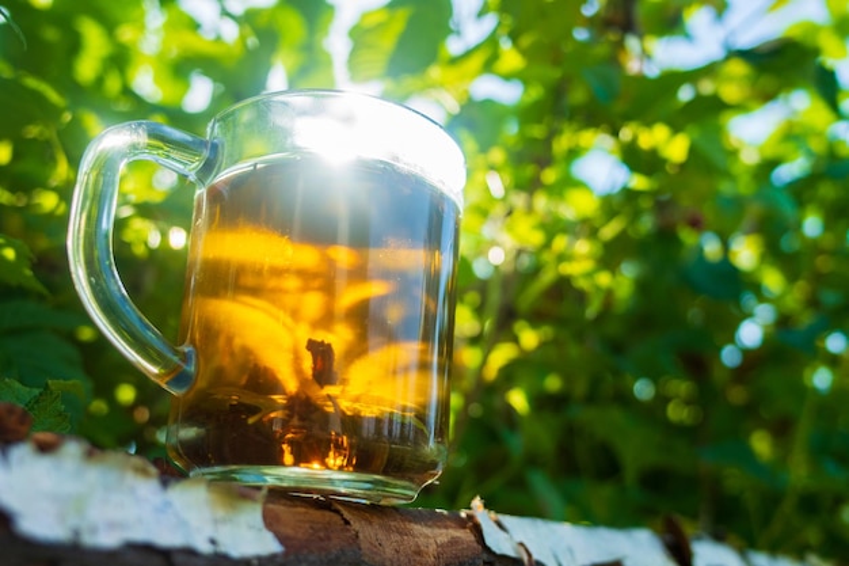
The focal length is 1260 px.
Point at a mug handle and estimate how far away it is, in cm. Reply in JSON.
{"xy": [101, 240], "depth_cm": 33.0}
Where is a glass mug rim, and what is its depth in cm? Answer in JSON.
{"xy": [383, 129], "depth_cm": 33.9}
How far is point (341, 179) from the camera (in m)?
0.331
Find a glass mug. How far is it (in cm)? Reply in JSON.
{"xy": [296, 291], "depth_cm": 32.4}
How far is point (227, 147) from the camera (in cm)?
34.5
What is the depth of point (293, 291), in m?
0.324
